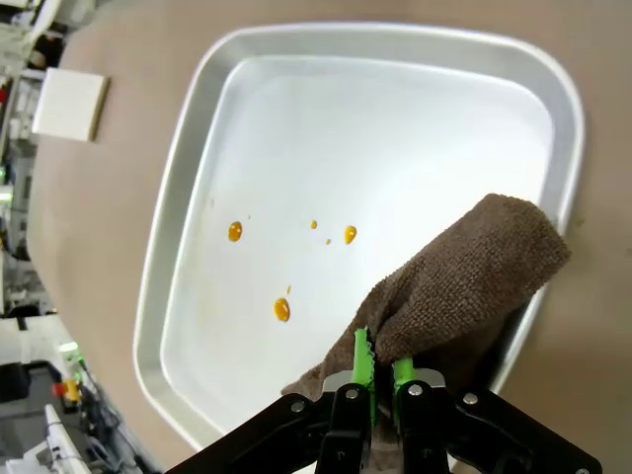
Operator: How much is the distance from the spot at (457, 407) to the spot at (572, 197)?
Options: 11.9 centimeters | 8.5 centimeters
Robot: 11.9 centimeters
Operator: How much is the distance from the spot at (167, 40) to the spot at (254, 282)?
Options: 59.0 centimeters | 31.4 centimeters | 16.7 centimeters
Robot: 31.4 centimeters
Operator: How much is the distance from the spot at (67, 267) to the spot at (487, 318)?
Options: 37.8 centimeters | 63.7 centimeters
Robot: 63.7 centimeters
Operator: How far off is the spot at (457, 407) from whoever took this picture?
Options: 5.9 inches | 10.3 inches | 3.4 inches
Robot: 3.4 inches
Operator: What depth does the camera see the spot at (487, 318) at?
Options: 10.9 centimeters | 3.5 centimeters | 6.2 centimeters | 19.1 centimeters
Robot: 10.9 centimeters
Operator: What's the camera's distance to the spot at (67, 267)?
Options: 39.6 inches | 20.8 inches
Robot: 20.8 inches
